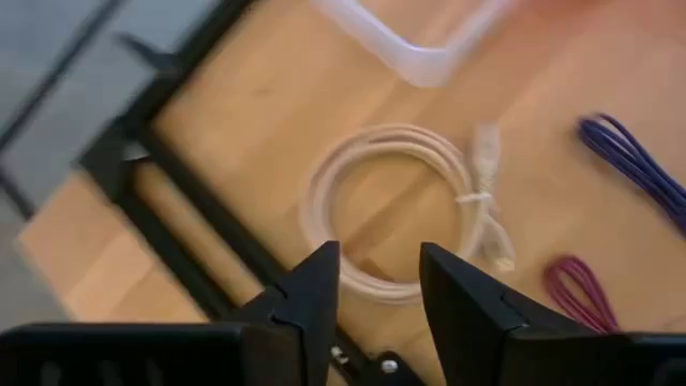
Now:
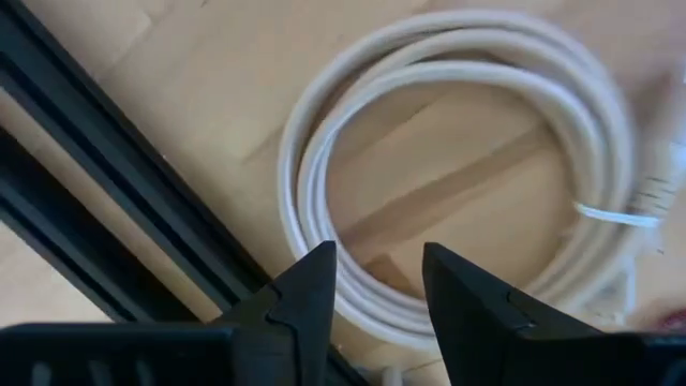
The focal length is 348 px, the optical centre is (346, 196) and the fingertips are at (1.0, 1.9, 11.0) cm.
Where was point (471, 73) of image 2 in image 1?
[387, 147]
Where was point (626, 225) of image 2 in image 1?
[477, 200]
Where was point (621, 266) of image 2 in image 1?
[484, 222]
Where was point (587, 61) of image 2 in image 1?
[435, 136]
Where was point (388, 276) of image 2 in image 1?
[373, 271]
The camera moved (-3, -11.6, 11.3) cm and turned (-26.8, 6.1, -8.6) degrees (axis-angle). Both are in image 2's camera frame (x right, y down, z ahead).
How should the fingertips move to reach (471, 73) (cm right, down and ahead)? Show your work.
Match in image 1: (387, 147)
Lens distortion: small
Corrected for the turn = (387, 147) rotated by (26.8, -6.1, 8.6) degrees = (376, -38)
Shift in y = -38 − 73 = -111 px
Pixels from centre = -38 − 196 = -234 px
Depth = (focal length × move down − pixels from centre × move ahead) / shift = (348 × (-11.6) − (-234) × 11.3) / (-111) = (-4036.8 − (-2644.2)) / (-111) = -1392.6 / (-111) = 12.5 cm
Right of the camera = (x − centre x) × depth / focal length = (471 − 346) × 12.5 / 348 = 4.5 cm
Down from the camera = (y − centre y) × depth / focal length = (73 − 196) × 12.5 / 348 = -4.4 cm
From the fingertips = (right, down, depth) − fingertips = (4.5, -4.4, 12.5) − (1.0, 1.9, 11.0) = (3.5, -6.3, 1.5) cm
Is that point where the fingertips would close? no
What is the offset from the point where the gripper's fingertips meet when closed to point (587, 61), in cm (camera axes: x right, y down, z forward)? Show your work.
Match in image 1: (435, 136)
Lens distortion: small
Corrected for the turn = (435, 136) rotated by (26.8, -6.1, 8.6) degrees = (434, -42)
Shift in x = 434 − 587 = -153 px
Pixels from centre = 434 − 346 = 88 px
Depth = (focal length × move right − pixels from centre × move ahead) / shift = (348 × (-3) − 88 × 11.3) / (-153) = (-1044 − 994.4) / (-153) = -2038.4 / (-153) = 13.3 cm
Right of the camera ≈ 9.4 cm
Down from the camera ≈ -5.2 cm
From the fingertips = (right, down, depth) − fingertips = (9.4, -5.2, 13.3) − (1.0, 1.9, 11.0) = (8.4, -7.1, 2.3) cm
Is that point where the fingertips would close? no
